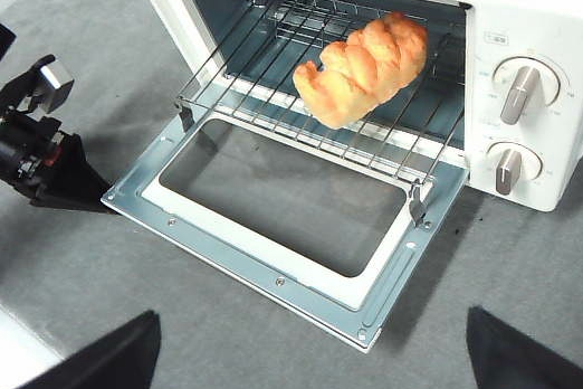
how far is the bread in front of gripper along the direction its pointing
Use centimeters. 29.5 cm ahead.
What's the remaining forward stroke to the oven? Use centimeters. Estimated 32.2 cm.
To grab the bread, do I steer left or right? Right, judging by the image.
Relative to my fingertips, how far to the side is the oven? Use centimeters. About 0.6 cm to the right.
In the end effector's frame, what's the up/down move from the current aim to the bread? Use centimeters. You need 3.1 cm up.
